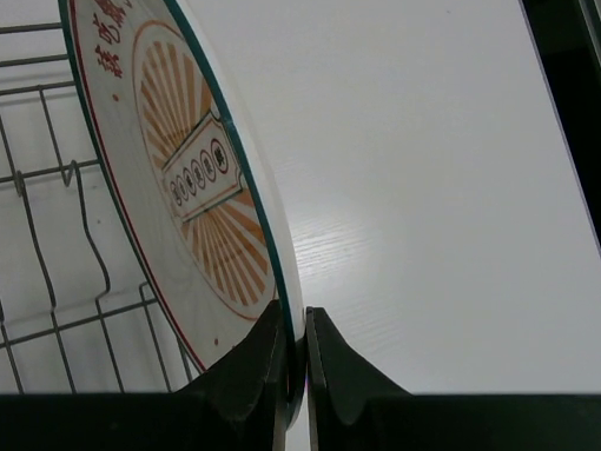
far object the surface at (152,343) vs the surface at (560,22) - The surface at (560,22)
the surface at (594,79) camera distance - 659 millimetres
far object the surface at (0,211) vs the surface at (562,325) - The surface at (562,325)
the surface at (449,220) camera range - 449 millimetres
